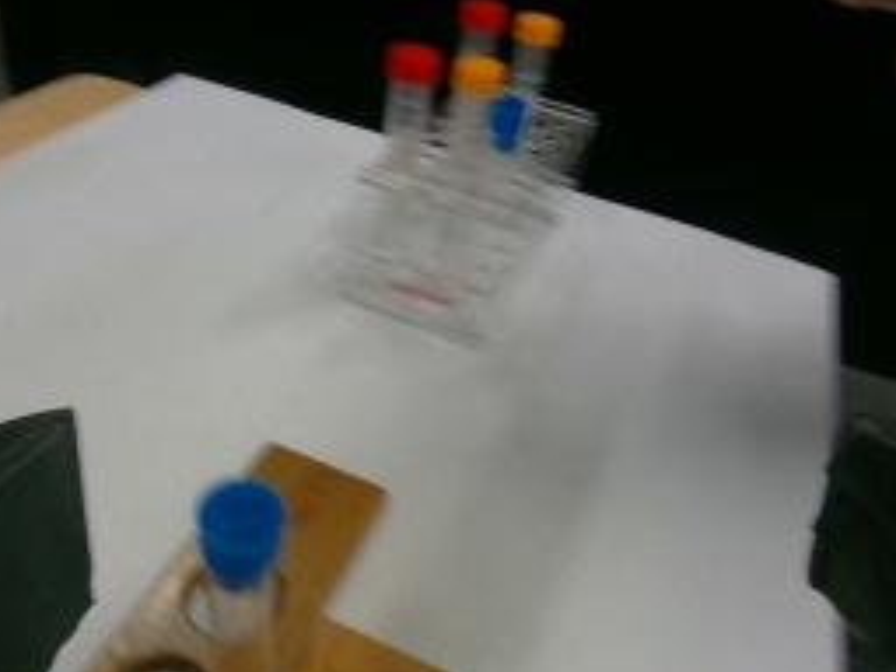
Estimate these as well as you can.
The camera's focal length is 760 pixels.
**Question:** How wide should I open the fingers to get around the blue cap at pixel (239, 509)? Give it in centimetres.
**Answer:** 1.4

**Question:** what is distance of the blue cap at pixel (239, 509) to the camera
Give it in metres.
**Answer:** 0.139

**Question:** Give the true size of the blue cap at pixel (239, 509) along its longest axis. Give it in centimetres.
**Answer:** 2.0

